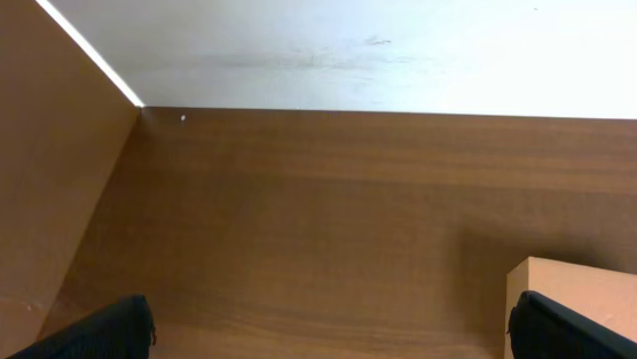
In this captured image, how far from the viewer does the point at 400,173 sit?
0.653m

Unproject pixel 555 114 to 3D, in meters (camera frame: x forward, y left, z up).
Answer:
(0.650, -0.430, 0.119)

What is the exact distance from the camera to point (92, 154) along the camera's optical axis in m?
0.725

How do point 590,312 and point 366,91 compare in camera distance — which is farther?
point 366,91

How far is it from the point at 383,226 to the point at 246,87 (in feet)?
1.226

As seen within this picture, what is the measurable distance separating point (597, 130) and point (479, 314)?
399mm

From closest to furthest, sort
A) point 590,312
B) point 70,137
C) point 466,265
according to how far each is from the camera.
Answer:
1. point 590,312
2. point 466,265
3. point 70,137

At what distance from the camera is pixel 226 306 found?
593 mm

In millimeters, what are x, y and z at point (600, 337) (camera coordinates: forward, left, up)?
(64, -52, -29)

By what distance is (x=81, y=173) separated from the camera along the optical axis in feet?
2.308

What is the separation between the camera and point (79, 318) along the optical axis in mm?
628

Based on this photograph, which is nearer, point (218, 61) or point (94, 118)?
point (218, 61)

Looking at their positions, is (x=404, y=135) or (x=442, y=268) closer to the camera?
(x=442, y=268)

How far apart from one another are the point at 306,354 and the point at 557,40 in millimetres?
582

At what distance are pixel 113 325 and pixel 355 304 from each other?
1.683ft

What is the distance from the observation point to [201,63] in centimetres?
69.3

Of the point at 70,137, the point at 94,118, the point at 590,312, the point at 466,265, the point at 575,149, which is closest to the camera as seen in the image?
the point at 590,312

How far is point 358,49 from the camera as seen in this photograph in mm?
600

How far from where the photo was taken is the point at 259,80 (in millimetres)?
707

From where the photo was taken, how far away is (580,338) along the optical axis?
0.067 metres

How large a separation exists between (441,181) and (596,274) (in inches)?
10.36

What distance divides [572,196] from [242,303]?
1.829ft

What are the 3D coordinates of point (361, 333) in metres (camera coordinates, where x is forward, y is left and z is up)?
(0.538, -0.063, -0.224)
